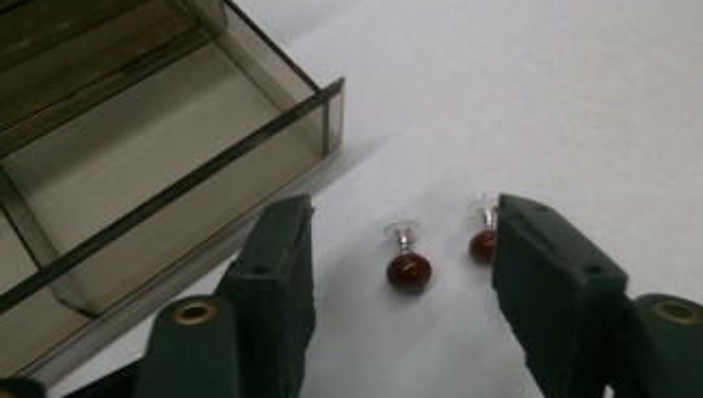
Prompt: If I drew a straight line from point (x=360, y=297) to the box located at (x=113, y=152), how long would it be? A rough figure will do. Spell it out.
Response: Eight centimetres.

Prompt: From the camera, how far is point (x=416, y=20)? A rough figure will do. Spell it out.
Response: Seventeen centimetres.

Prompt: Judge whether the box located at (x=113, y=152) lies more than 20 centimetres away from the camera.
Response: No.

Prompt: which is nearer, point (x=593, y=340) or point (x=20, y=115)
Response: Point (x=593, y=340).

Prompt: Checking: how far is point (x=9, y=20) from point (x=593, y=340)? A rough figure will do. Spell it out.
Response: Fifteen centimetres.

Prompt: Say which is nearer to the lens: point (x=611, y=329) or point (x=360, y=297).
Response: Point (x=611, y=329).

